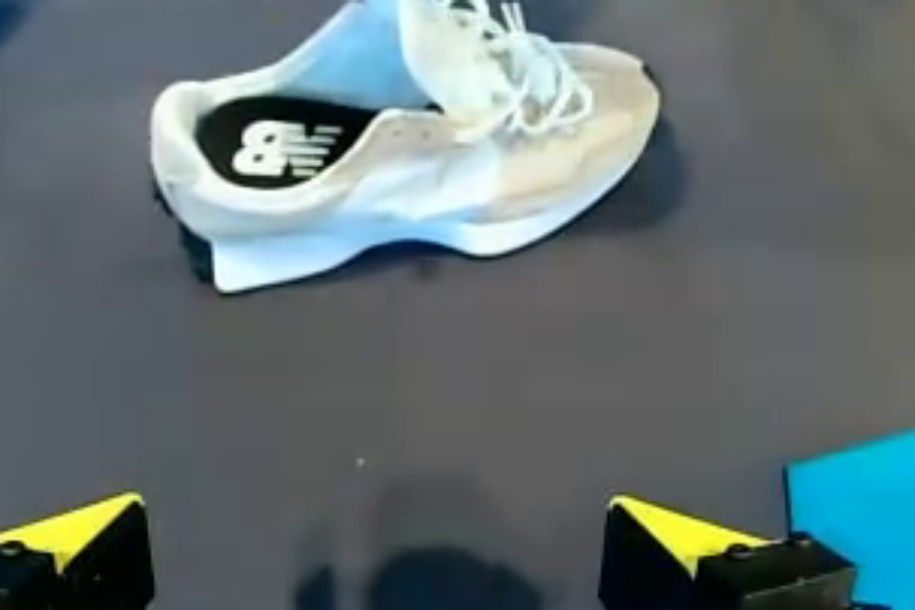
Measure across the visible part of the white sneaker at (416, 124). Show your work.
True size ≈ 21.8 cm
Opposite edges: (211, 262), (542, 40)
Apparent size = √((542 − 211)² + (262 − 40)²) = 399 px
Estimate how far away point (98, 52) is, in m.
0.454
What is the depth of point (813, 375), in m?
0.319
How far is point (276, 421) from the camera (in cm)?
34.0
